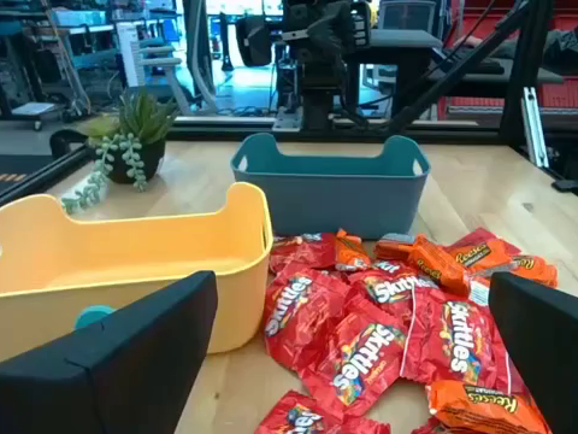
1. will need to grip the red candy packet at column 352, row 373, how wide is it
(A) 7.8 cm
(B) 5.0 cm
B
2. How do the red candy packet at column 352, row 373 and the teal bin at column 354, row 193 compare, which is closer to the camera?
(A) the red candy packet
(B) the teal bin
A
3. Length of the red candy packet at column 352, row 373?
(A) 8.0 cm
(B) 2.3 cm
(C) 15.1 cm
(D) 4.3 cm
A
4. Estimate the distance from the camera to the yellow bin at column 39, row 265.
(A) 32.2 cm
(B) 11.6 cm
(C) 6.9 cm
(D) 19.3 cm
A
